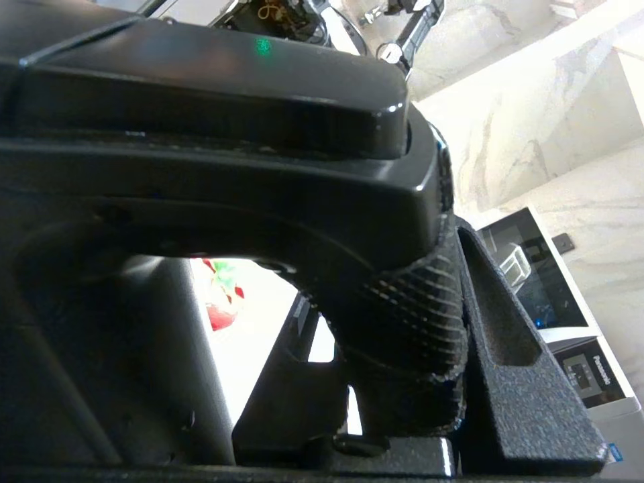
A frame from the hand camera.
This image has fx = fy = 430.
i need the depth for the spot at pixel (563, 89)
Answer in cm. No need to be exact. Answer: 130
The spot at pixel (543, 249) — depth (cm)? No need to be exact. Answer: 75
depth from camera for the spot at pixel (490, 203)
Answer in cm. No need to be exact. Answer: 154
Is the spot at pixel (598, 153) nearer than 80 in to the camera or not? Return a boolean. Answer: true
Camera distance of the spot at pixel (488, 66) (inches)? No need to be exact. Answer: 63
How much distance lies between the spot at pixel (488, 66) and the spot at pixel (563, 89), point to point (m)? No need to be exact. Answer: 0.36
